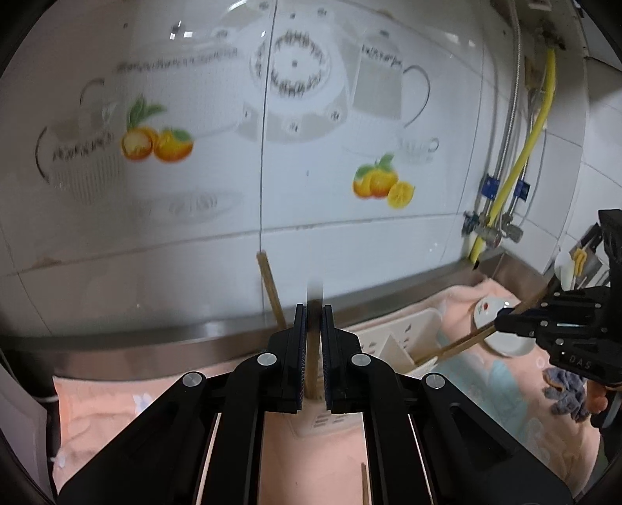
Could you estimate how far pixel [335, 445] is from the camera? Answer in a sentence.
Pixel [335, 445] has a depth from the camera of 23.6 cm.
Is it pixel [446, 333] or pixel [370, 87] that's closer to the camera? Answer in a sentence.
Between pixel [446, 333] and pixel [370, 87], the one more in the foreground is pixel [370, 87].
I'd like to know the distance between pixel [370, 87] and pixel [166, 327]. Answer in a sentence.
The actual distance between pixel [370, 87] and pixel [166, 327] is close to 35.0 cm.
Please verify whether the lens is less than 20 cm from pixel [323, 224]. Write 1 for yes and 0 for no.
0
How far does pixel [269, 51] lie from the point of view of this shot? Answer in a sentence.
Relative to the camera, pixel [269, 51] sits at a depth of 14.7 cm.
